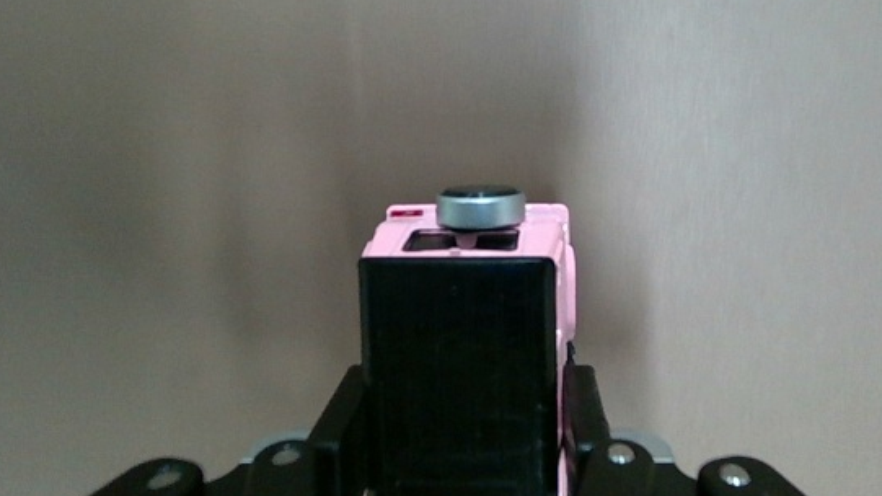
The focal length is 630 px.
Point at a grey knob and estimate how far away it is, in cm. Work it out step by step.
Position in the image: (480, 208)
Opposite edges: (437, 208), (524, 208)
Size in pixels = 524 - 437 = 87 px
Physical size ≈ 1.9 cm
Depth = focal length · physical size / size in pixels = 630 · 1.9 / 87 = 13.8 cm
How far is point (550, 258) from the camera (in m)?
0.128
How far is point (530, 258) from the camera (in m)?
0.128
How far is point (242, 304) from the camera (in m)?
0.185
